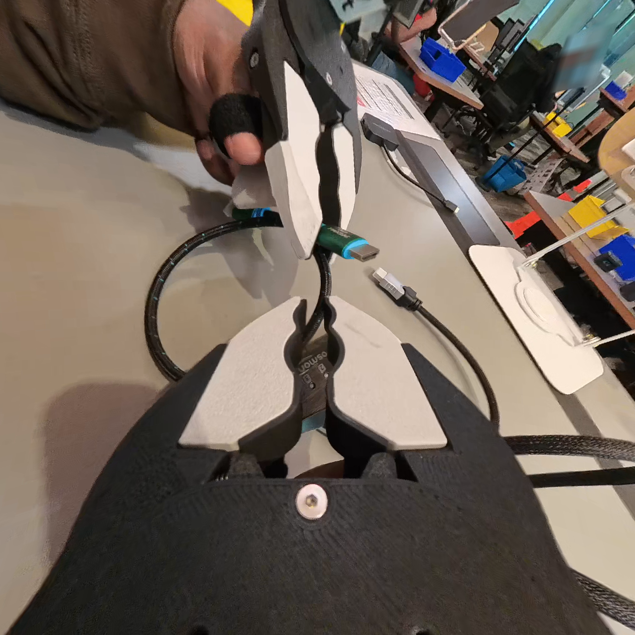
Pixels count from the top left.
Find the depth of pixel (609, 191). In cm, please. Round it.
443cm.
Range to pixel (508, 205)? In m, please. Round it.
3.42m.
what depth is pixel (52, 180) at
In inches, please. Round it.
7in.
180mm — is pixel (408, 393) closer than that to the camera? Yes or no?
Yes.
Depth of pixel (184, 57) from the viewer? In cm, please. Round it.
16cm.
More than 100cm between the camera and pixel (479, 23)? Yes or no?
Yes.
